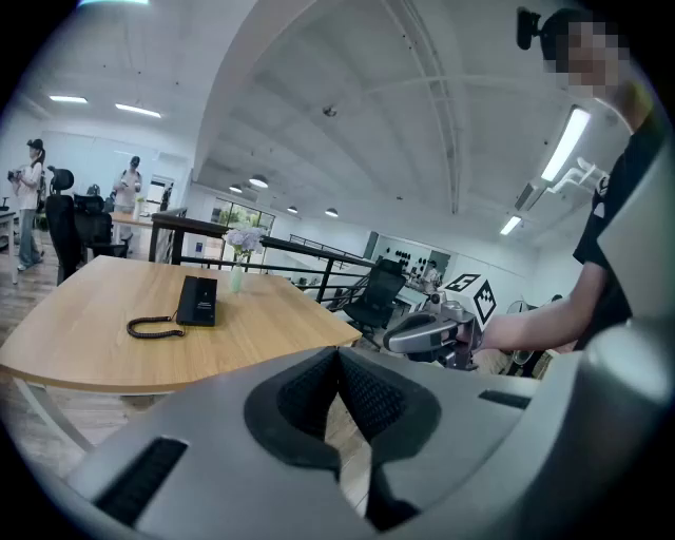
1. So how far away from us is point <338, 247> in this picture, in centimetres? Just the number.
656.7
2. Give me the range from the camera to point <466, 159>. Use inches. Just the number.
81.9
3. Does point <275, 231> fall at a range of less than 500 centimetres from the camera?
No.
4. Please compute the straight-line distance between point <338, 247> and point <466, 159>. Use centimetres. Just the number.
516.7
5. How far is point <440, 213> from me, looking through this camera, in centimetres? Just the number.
449.0
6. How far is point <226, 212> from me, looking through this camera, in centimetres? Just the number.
608.0
